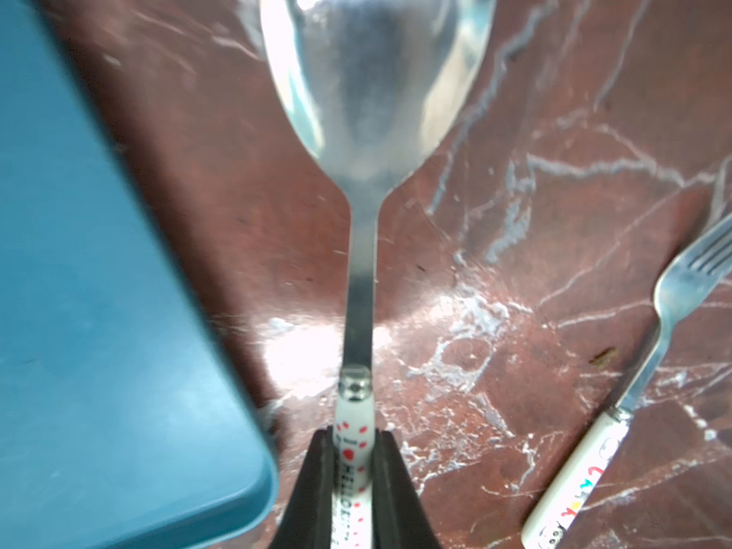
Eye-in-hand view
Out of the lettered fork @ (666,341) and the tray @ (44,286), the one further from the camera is the lettered fork.
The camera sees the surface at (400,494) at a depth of 0.068 meters.
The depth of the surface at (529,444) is 0.155 meters.
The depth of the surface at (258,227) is 0.116 meters.
